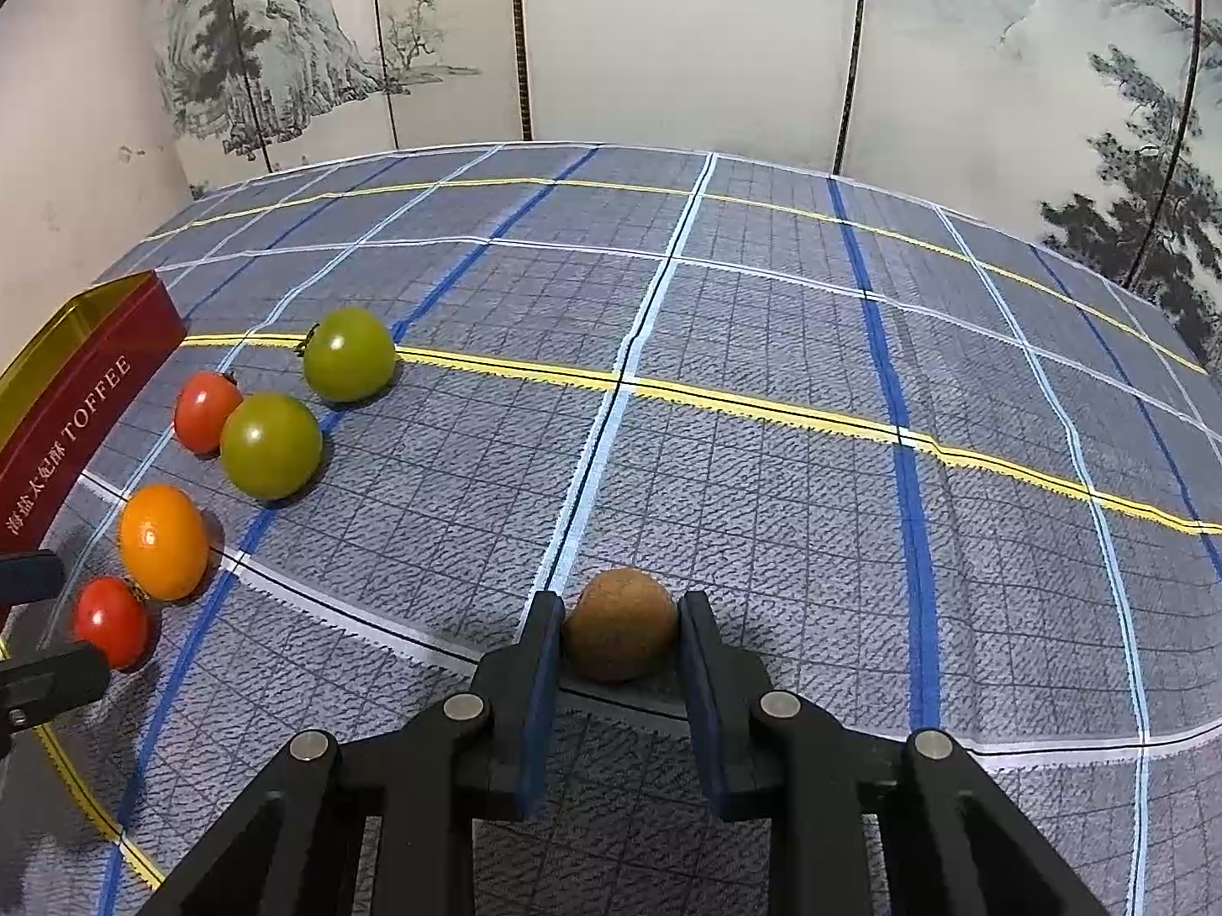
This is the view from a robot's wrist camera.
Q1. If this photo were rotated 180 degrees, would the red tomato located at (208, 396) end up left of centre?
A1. no

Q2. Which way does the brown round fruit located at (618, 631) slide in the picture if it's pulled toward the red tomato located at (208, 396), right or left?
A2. left

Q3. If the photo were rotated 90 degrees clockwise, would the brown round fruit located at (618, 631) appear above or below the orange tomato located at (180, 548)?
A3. below

